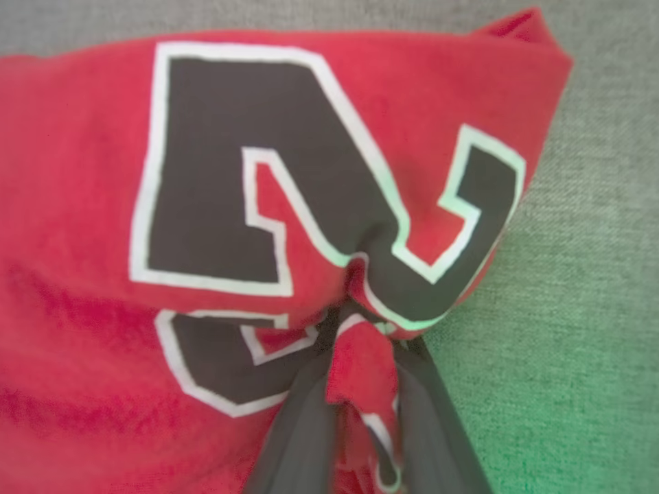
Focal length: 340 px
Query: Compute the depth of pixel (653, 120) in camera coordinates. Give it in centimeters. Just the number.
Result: 6.6
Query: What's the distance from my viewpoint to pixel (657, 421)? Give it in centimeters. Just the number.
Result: 6.8
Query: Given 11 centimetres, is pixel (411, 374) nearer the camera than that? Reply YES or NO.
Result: YES
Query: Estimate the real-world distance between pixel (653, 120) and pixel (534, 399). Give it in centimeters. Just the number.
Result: 7.1
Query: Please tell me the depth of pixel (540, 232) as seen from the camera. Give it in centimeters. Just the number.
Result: 7.3
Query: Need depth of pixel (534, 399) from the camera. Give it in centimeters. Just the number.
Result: 7.5
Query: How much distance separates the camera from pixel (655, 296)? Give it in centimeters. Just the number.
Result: 6.8
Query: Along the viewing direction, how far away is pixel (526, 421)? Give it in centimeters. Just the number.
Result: 7.6
